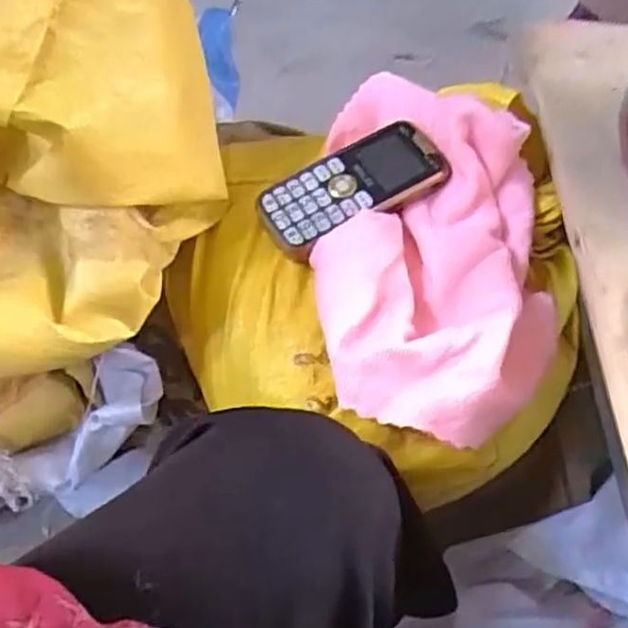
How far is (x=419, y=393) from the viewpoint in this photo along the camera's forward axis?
410 mm

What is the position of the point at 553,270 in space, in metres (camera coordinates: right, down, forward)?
(0.170, -0.031, 0.511)

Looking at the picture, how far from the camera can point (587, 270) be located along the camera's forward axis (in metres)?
0.422

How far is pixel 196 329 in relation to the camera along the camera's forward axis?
523 mm

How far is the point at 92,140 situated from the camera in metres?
0.393

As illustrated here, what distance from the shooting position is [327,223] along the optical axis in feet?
1.531

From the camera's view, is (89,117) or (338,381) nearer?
(89,117)

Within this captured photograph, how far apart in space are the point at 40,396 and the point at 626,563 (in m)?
0.415

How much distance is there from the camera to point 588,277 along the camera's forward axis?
0.413 m

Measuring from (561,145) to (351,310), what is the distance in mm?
193

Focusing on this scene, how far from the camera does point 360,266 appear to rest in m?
0.458

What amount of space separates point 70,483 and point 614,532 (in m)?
0.381

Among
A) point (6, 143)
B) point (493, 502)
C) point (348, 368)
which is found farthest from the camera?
point (493, 502)

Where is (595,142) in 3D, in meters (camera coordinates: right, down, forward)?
(0.184, -0.112, 0.475)

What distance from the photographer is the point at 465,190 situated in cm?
48.8

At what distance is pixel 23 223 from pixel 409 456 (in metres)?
0.301

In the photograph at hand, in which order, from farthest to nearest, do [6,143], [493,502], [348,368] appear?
[493,502] → [6,143] → [348,368]

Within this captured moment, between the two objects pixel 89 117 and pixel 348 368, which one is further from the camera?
pixel 348 368

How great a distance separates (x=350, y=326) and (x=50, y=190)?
204mm

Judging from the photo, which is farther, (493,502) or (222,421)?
(493,502)

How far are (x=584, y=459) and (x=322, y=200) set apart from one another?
0.276 metres

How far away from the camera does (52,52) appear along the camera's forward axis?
0.400m

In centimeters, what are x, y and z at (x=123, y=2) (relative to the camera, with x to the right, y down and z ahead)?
(-11.1, -18.2, 41.6)
